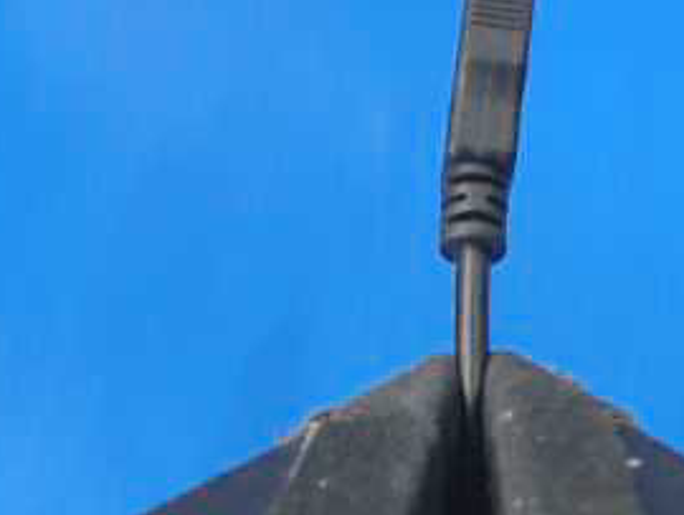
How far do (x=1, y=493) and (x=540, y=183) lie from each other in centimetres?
9.0

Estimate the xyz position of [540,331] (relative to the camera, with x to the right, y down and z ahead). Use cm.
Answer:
(2.9, 1.1, 23.7)

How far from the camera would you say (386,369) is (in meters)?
0.236

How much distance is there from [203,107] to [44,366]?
48mm

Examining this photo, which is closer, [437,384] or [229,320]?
[437,384]

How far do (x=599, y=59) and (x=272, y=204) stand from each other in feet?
0.185

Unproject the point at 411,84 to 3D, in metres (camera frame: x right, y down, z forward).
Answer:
(0.011, -0.027, 0.258)

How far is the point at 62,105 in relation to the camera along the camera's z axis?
0.262 metres

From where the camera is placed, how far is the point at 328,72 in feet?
0.854

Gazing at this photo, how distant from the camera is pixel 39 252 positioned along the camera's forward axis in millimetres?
249

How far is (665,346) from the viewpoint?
23.4cm

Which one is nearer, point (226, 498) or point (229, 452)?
point (226, 498)

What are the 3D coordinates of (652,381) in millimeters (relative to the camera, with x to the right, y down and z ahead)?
(44, 18, 232)

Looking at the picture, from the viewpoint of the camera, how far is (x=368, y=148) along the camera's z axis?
0.831ft

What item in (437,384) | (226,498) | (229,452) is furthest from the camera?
(229,452)

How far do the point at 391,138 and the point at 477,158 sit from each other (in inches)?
3.56

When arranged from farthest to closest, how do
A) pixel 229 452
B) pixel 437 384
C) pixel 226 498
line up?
1. pixel 229 452
2. pixel 437 384
3. pixel 226 498

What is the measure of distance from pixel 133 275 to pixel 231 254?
0.015 metres

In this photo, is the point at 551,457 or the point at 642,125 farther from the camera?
the point at 642,125

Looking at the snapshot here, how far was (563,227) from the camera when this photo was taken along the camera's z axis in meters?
0.245

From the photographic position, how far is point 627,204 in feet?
0.806

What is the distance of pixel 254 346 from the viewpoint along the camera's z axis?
239 mm
